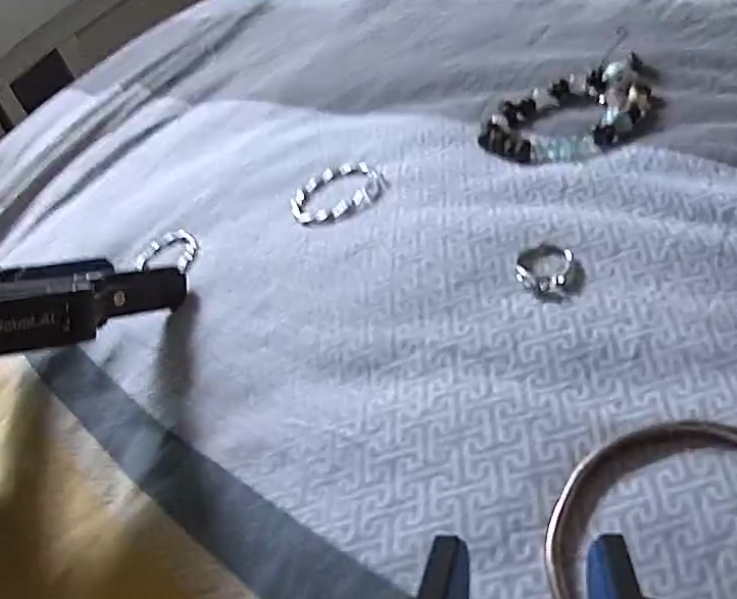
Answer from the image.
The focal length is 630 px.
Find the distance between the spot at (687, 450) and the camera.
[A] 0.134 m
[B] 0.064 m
A
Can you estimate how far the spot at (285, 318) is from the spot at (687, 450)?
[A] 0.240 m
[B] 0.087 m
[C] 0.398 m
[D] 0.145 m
D
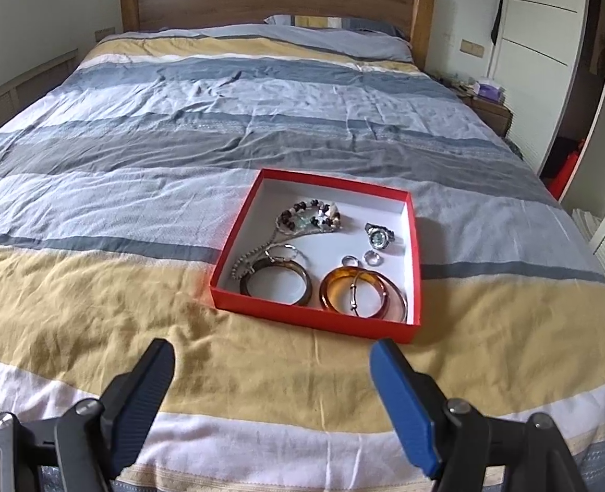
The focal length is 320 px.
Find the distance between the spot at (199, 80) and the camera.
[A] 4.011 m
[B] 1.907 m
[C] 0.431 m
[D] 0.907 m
D
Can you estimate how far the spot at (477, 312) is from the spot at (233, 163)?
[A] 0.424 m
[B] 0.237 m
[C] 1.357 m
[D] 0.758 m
A
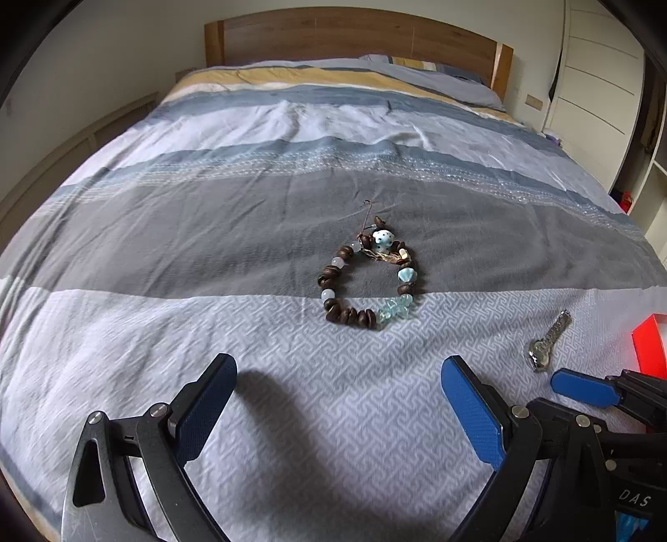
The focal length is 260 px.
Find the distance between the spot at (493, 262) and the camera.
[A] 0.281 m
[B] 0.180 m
B
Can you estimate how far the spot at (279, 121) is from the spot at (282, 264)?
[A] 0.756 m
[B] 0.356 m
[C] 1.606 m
B
